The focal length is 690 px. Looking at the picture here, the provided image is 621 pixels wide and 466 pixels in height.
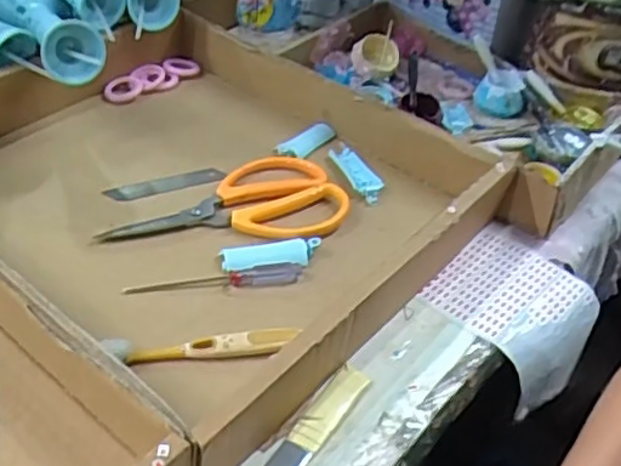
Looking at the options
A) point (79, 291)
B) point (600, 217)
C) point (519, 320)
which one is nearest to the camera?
point (79, 291)

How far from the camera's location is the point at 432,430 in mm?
428

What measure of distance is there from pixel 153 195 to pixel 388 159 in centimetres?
20.7

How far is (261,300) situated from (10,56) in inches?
12.23

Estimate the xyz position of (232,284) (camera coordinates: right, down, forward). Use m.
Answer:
(-0.054, 0.036, 0.475)

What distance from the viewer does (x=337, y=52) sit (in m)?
0.718

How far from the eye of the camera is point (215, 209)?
0.527 m

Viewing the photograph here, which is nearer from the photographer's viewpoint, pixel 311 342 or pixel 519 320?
pixel 311 342

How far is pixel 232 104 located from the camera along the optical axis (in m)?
0.649

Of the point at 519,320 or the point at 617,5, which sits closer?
the point at 519,320

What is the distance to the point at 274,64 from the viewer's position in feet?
2.136

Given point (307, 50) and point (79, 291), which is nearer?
point (79, 291)

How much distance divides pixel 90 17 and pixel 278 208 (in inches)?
10.49

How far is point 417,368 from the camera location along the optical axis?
45.3 centimetres

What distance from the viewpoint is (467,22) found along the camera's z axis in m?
0.722

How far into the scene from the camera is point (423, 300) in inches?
19.76

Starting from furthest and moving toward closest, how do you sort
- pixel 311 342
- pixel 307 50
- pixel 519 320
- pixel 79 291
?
pixel 307 50 → pixel 519 320 → pixel 79 291 → pixel 311 342

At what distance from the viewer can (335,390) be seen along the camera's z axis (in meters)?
0.425

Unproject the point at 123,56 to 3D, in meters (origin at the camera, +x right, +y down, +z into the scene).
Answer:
(-0.175, -0.165, 0.637)

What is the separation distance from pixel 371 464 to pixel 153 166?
298 mm

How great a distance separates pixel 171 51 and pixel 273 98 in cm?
11.7

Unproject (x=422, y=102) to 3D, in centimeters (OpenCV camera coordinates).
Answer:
(10.3, -12.0, 64.9)

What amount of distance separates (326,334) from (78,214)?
0.229 meters
